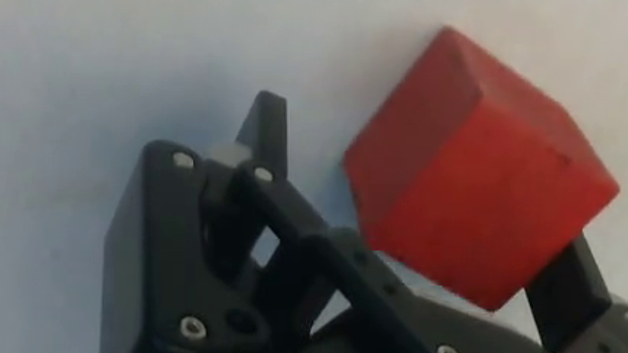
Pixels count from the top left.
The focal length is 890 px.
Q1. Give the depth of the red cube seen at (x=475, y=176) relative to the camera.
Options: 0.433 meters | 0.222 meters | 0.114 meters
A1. 0.222 meters

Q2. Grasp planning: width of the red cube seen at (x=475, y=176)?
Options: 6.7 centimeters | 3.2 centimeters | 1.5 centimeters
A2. 6.7 centimeters

